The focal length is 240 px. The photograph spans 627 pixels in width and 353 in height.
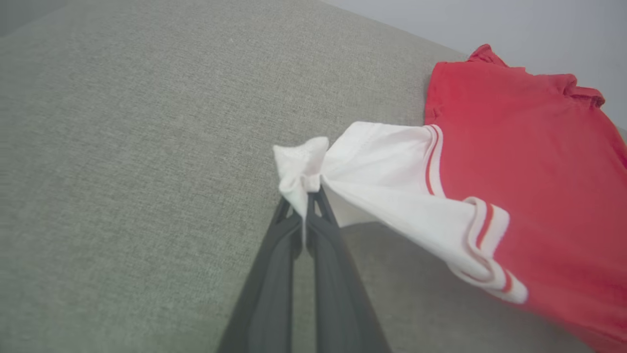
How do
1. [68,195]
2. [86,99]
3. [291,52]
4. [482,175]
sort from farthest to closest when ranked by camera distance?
[291,52]
[482,175]
[86,99]
[68,195]

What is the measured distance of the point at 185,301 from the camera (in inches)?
4.65

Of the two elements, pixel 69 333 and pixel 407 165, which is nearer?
pixel 69 333

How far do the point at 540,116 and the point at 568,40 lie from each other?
45.8 centimetres

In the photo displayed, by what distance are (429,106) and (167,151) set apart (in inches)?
8.90

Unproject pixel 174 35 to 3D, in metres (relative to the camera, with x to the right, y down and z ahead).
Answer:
(-0.130, -0.128, 0.223)

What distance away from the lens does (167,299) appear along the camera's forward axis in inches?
4.61

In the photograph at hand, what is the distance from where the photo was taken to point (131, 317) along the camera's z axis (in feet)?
0.363

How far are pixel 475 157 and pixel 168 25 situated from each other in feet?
1.035

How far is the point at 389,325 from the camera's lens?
130mm

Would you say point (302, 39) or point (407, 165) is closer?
point (407, 165)

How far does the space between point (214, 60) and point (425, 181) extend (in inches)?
8.01

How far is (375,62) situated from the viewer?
0.877 ft

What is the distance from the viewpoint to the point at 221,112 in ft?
0.582

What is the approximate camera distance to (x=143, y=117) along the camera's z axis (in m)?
0.161

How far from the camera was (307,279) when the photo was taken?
0.426 ft

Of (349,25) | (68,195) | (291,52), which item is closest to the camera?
(68,195)

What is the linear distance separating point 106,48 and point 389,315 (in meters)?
0.292

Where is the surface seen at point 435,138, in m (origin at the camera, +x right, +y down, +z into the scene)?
(0.104, -0.025, 0.198)

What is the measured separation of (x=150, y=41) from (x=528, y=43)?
0.719 meters

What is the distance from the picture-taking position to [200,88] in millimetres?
187

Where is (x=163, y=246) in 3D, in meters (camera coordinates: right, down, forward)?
(-0.079, 0.041, 0.127)

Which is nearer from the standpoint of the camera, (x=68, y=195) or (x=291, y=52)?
(x=68, y=195)
